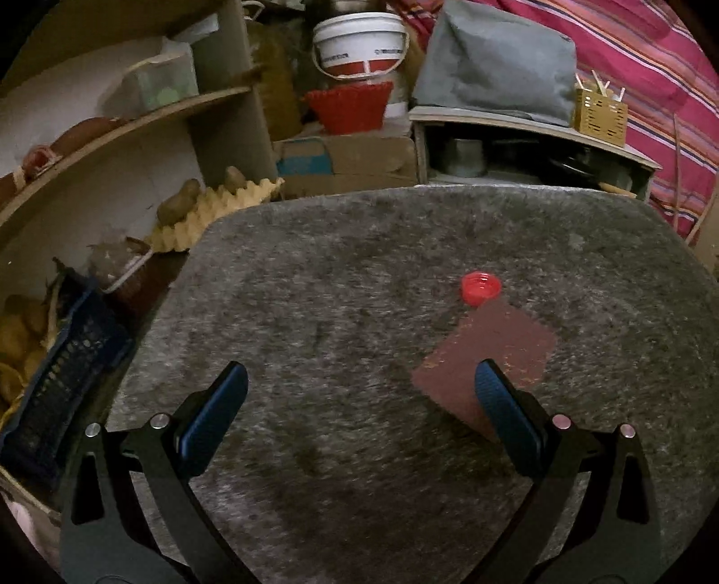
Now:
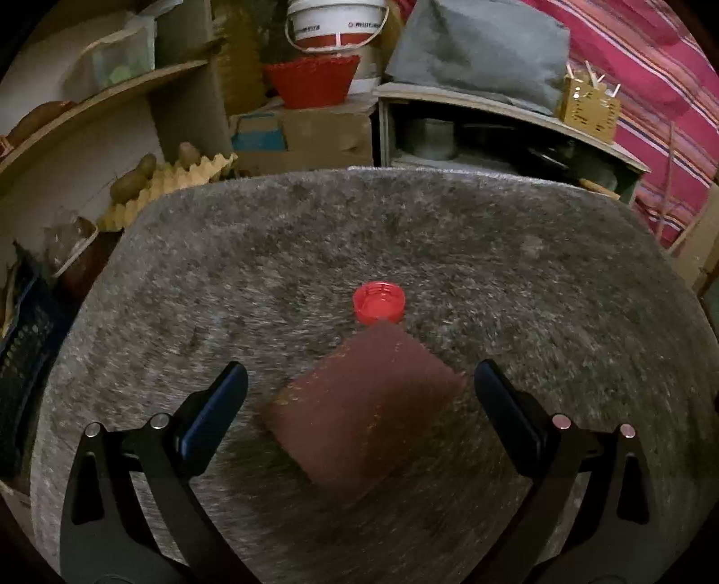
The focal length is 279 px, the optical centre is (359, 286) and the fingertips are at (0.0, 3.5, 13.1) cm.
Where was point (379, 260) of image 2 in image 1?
[467, 258]
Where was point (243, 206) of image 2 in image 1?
[331, 219]
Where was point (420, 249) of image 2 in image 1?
[496, 248]
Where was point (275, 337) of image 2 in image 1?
[401, 322]
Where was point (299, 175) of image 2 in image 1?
[376, 192]
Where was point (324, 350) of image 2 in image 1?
[446, 327]
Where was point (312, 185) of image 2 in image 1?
[393, 200]
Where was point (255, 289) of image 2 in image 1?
[369, 286]
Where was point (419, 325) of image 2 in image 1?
[511, 303]
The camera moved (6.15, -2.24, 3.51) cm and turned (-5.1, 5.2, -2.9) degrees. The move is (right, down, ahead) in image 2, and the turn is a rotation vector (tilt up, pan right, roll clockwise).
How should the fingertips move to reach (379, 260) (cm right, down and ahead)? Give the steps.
Same point in image 1: (467, 258)
Lens distortion: too large to triangulate
Depth by eye ≈ 20.1 cm
Right of the camera = (x − centre x) × depth / focal length = (379 − 359) × 20.1 / 279 = 1.4 cm
Down from the camera = (y − centre y) × depth / focal length = (260 − 286) × 20.1 / 279 = -1.9 cm
From the fingertips = (right, down, depth) − fingertips = (1.4, -1.9, 20.1) − (0.0, 3.5, 13.1) = (1.4, -5.4, 7.0) cm
Between the fingers? no
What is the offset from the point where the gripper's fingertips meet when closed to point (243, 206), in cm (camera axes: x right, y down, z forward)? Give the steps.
Same point in image 1: (331, 219)
Lens distortion: too large to triangulate
Depth by eye ≈ 24.8 cm
Right of the camera ≈ -11.4 cm
Down from the camera ≈ -7.8 cm
From the fingertips = (right, down, depth) − fingertips = (-11.4, -7.8, 24.8) − (0.0, 3.5, 13.1) = (-11.4, -11.3, 11.7) cm
Between the fingers? no
